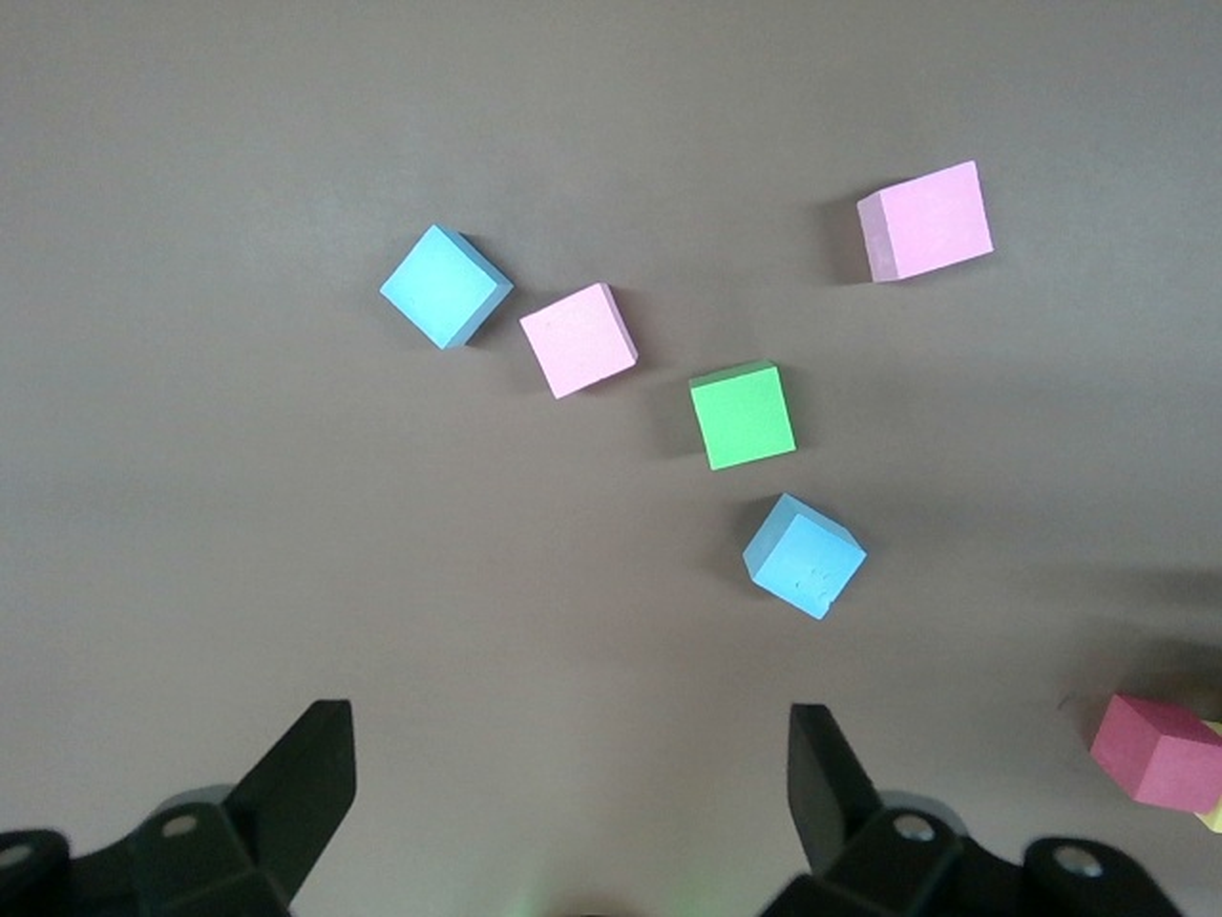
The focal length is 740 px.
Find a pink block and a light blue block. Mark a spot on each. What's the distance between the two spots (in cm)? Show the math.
Pink block: pixel (923, 224), depth ≈ 48.0 cm
Light blue block: pixel (447, 287), depth ≈ 50.6 cm
Gap across the image ≈ 31.8 cm
Depth gap = 50.6 - 48.0 = 2.6 cm
Total distance = √(gap across the image² + depth gap²) = √(31.8² + 2.6²) = 31.9 cm
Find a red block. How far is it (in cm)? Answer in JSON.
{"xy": [1152, 746], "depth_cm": 55.6}
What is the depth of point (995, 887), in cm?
10.0
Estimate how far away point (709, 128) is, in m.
0.53
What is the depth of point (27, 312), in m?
0.59
